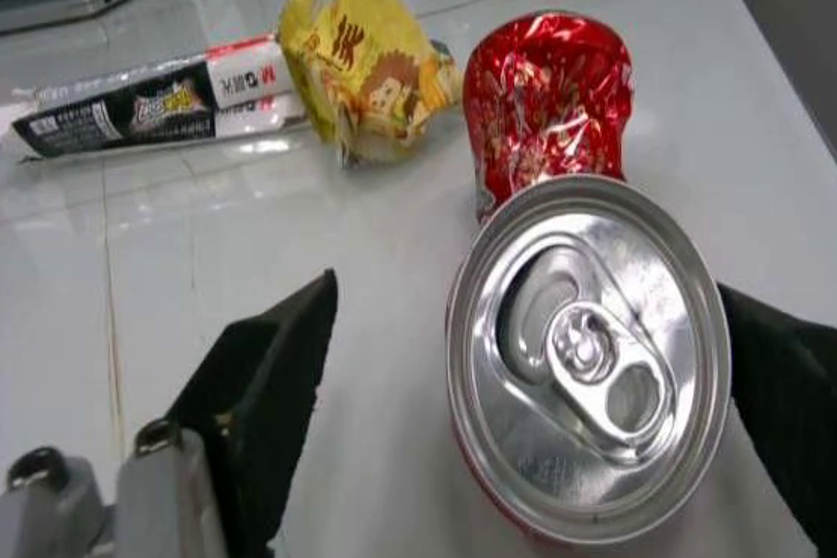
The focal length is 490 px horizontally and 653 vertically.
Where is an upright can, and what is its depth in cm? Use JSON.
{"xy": [590, 358], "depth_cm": 9.5}
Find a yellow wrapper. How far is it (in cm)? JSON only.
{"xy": [367, 70], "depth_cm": 23.3}
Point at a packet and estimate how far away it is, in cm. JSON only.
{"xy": [151, 98], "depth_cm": 26.7}
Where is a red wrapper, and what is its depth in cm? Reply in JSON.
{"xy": [554, 92], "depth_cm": 14.8}
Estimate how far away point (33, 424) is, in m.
0.160
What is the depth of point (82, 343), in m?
0.182
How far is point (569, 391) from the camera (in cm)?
9.2
